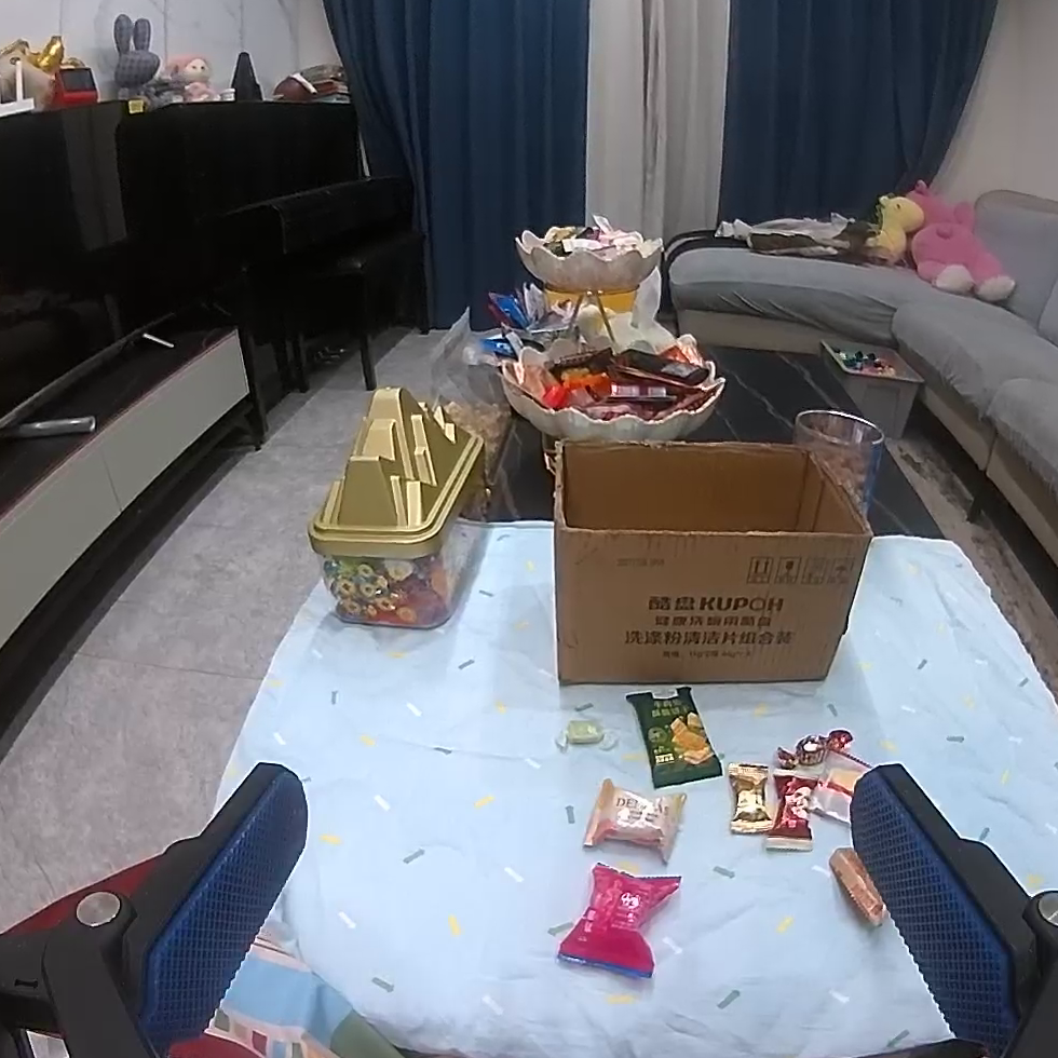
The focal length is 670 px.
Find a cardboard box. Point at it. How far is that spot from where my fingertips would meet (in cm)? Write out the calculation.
Where the fingertips would meet: pixel (577, 753), depth ≈ 13.1 cm
Cardboard box: pixel (703, 560), depth ≈ 46.3 cm
Forward = object depth − fingertip depth = 46.3 − 13.1 = 33.2 cm
Right of the fingertips ≈ 8.8 cm
Down from the fingertips ≈ -4.8 cm
Distance = √(forward² + right² + down²) = √(33.2² + 8.8² + (-4.8)²) = 34.7 cm
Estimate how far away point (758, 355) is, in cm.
124.4
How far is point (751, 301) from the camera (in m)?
1.963
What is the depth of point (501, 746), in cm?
49.2
